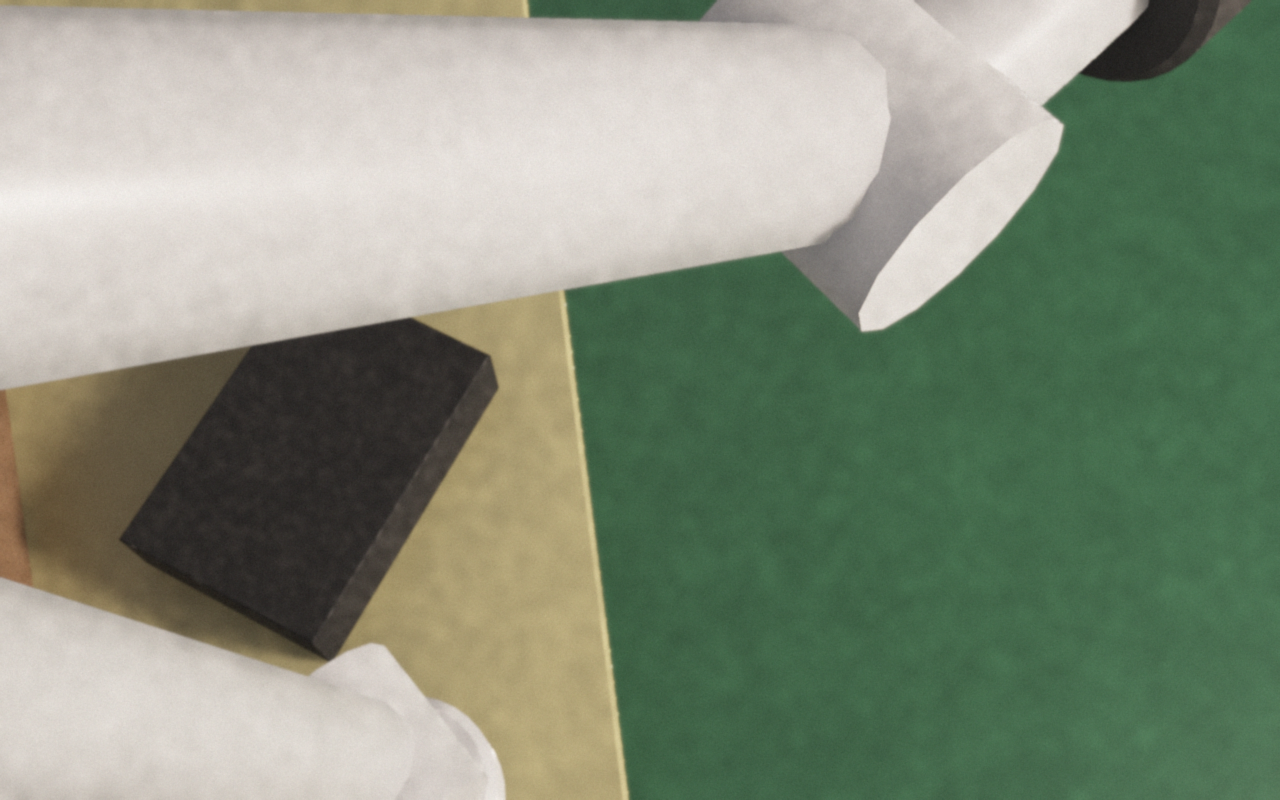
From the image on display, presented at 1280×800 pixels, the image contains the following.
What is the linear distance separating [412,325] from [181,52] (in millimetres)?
454

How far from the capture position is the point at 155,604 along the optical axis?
0.601 meters

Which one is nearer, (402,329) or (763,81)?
(763,81)

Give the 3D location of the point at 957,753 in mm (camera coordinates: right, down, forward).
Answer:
(262, 292, 1172)

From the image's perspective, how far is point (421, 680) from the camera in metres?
0.587

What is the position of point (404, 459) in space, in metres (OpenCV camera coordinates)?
(-0.097, 0.025, 0.585)

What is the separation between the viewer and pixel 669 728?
46.60 inches

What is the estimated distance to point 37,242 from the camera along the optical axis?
5.55 inches

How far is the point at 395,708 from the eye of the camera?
1.528ft

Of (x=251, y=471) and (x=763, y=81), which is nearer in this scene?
(x=763, y=81)

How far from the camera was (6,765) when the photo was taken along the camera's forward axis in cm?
23.6

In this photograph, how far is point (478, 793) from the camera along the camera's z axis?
0.485 m

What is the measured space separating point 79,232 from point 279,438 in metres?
0.457

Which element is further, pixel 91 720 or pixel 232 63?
pixel 91 720

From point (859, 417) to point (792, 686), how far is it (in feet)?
0.833

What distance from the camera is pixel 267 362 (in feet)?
1.979

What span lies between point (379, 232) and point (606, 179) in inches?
1.62
